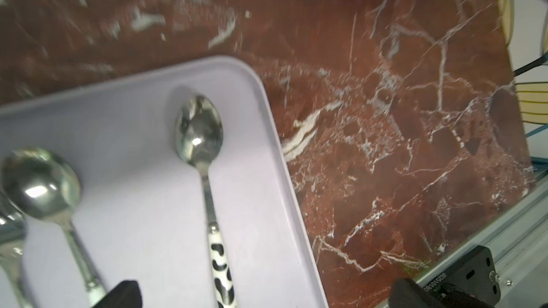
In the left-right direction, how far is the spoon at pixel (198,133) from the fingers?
0.049 metres left
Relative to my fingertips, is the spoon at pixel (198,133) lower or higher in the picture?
Higher
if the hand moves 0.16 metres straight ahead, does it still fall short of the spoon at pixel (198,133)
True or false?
False
